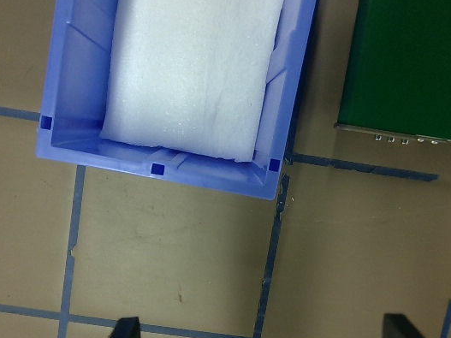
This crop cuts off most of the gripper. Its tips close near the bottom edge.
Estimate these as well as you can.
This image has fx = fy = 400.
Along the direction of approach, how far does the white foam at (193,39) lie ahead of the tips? 28.0 cm.
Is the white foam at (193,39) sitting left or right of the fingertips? Left.
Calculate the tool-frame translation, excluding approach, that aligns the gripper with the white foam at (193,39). Left: 5.0 cm and up: 17.8 cm.
